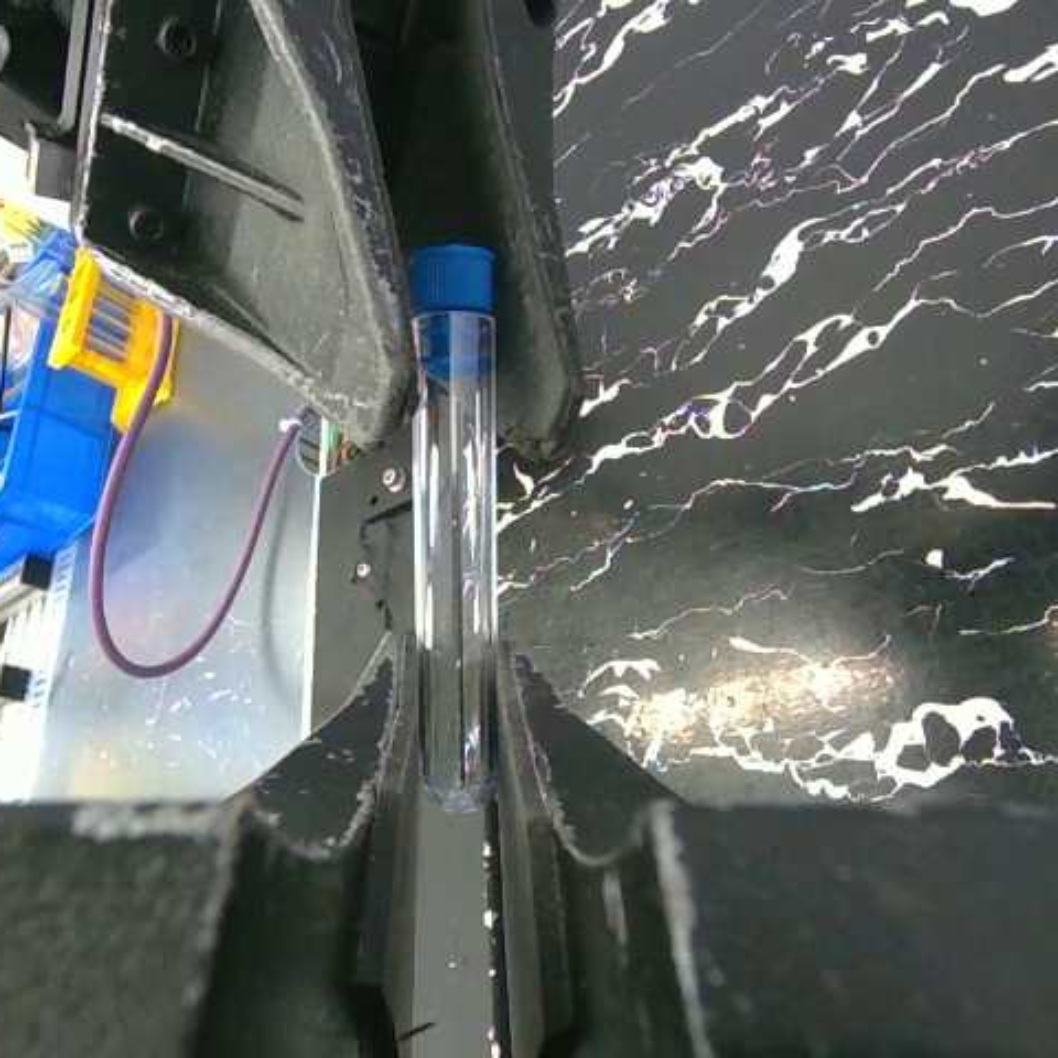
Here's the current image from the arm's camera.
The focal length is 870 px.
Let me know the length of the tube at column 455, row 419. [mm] 84 millimetres
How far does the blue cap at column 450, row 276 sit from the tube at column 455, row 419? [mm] 21 millimetres
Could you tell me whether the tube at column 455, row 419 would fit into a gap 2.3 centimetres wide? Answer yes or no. yes
